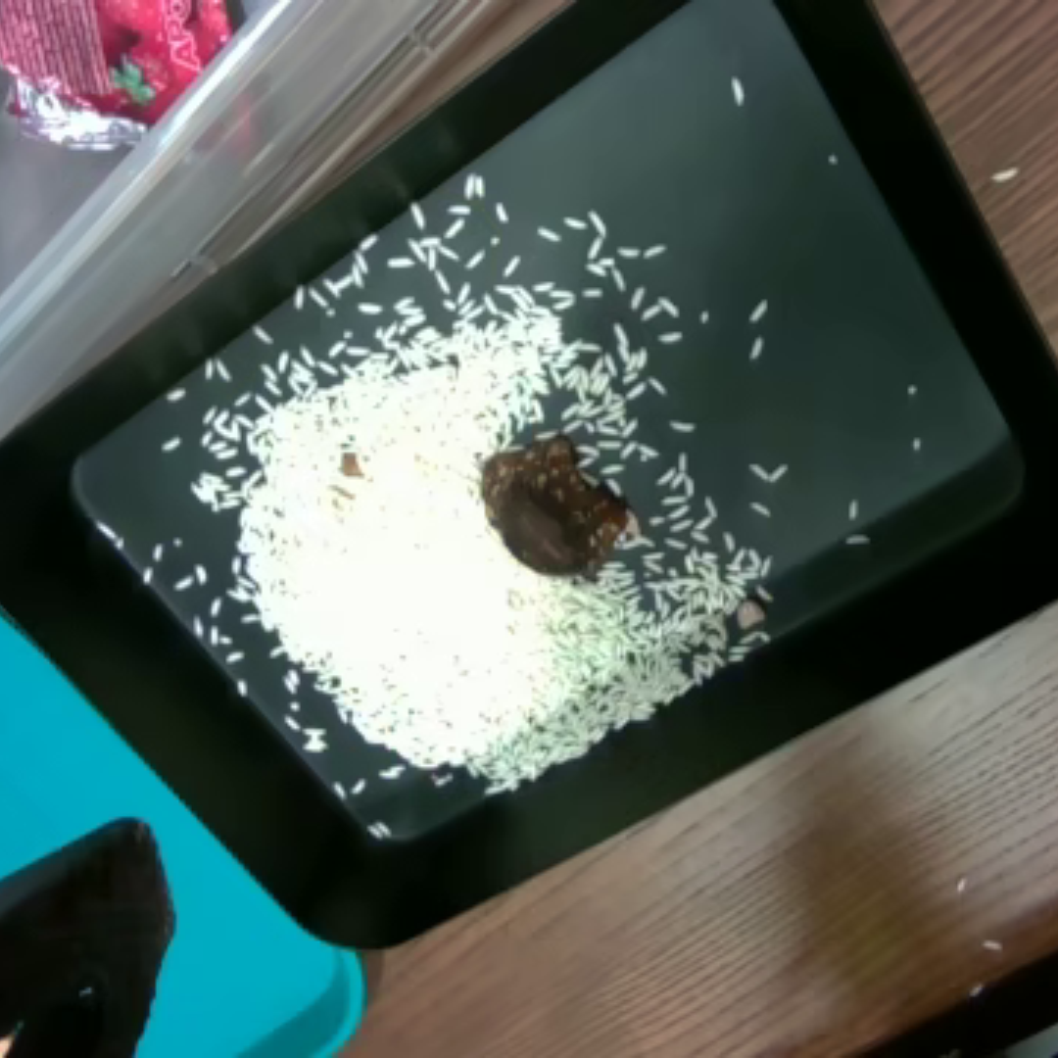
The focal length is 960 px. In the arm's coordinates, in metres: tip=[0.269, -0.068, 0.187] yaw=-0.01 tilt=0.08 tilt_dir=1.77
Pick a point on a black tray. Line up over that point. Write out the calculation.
Black tray: at (994, 533)
Going straight down, the gripper lands at: (633, 415)
Gap right in the image: about 0.107 m
Gap up in the image: about -0.034 m
Image right, in the arm's axes = (cos(yaw), sin(yaw)) = (cos(-0.01), sin(-0.01)) = (1.000, -0.010)
Image up, in the arm's axes = (-sin(yaw), cos(yaw)) = (0.010, 1.000)
Move = gap right * image right + gap up * image up = 0.107 * (1.000, -0.010) + (-0.034) * (0.010, 1.000) = (0.107, -0.035) m
New position = tip + move = (0.269, -0.068) + (0.107, -0.035) = (0.376, -0.103) m
Distance to move = sqrt(0.107^2 + (-0.035)^2) = 0.113 m
Lined up before moving (within 0.02 m)? 0.113 >= 0.02, so no
